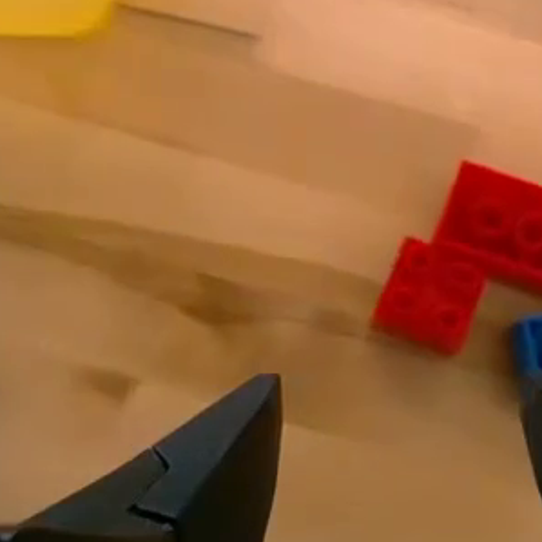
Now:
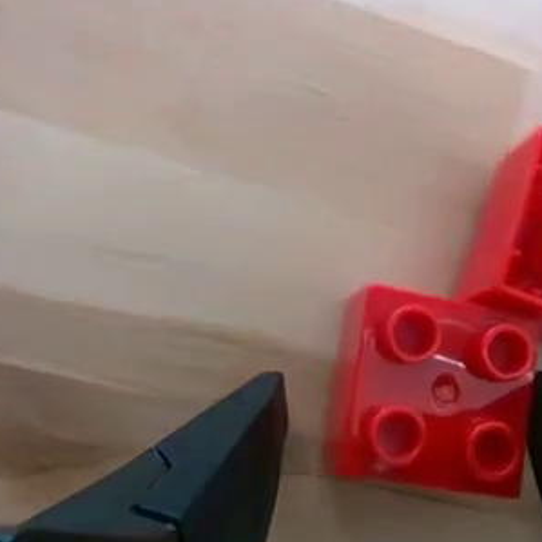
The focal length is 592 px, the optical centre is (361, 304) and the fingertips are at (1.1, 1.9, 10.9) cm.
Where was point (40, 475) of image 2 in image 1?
[224, 324]
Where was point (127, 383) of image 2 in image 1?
[266, 286]
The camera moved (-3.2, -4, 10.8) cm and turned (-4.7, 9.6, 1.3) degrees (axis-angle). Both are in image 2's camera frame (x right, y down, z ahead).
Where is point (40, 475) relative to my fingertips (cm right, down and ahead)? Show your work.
Same point in image 1: (224, 324)
Lens distortion: small
Without the rotation = (224, 324) rotated by (4.7, -9.6, -1.3) degrees = (114, 280)
Shift in y = 280 - 475 = -195 px
Pixels from centre = 280 - 304 = -24 px
Depth = (focal length * move down - pixels from centre * move ahead) / shift = (592 * (-4) - (-24) * 10.8) / (-195) = (-2368 - (-259.2)) / (-195) = -2108.8 / (-195) = 10.8 cm
Right of the camera = (x - centre x) * depth / focal length = (40 - 361) * 10.8 / 592 = -5.9 cm
Down from the camera = (y - centre y) * depth / focal length = (475 - 304) * 10.8 / 592 = 3.1 cm
From the fingertips = (right, down, depth) - fingertips = (-5.9, 3.1, 10.8) - (1.1, 1.9, 10.9) = (-7.0, 1.2, -0.1) cm
Between the fingers? no
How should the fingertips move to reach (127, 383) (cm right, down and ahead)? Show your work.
Same point in image 1: (266, 286)
Lens distortion: small
Without the rotation = (266, 286) rotated by (4.7, -9.6, -1.3) degrees = (159, 239)
Shift in y = 239 - 383 = -144 px
Pixels from centre = 239 - 304 = -65 px
Depth = (focal length * move down - pixels from centre * move ahead) / shift = (592 * (-4) - (-65) * 10.8) / (-144) = (-2368 - (-702)) / (-144) = -1666 / (-144) = 11.6 cm
Right of the camera = (x - centre x) * depth / focal length = (127 - 361) * 11.6 / 592 = -4.6 cm
Down from the camera = (y - centre y) * depth / focal length = (383 - 304) * 11.6 / 592 = 1.5 cm
From the fingertips = (right, down, depth) - fingertips = (-4.6, 1.5, 11.6) - (1.1, 1.9, 10.9) = (-5.7, -0.4, 0.7) cm
Between the fingers? no
